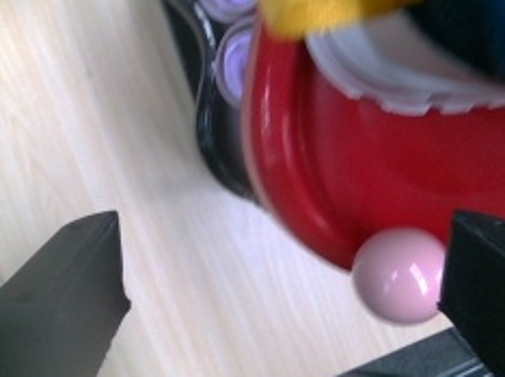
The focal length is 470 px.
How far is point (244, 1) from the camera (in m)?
0.326
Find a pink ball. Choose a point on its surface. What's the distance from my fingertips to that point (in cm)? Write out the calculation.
Where the fingertips would meet: pixel (278, 237), depth: about 11.2 cm
Pink ball: pixel (398, 274), depth: about 14.3 cm
Ahead = object depth - fingertip depth = 14.3 - 11.2 = 3.1 cm
Right of the fingertips: about 3.9 cm
Down from the fingertips: about 1.3 cm
Total distance = sqrt(ahead^2 + right^2 + down^2) = sqrt(3.1^2 + 3.9^2 + 1.3^2) = 5.1 cm
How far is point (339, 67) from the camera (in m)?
0.145
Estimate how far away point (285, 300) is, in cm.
51.0
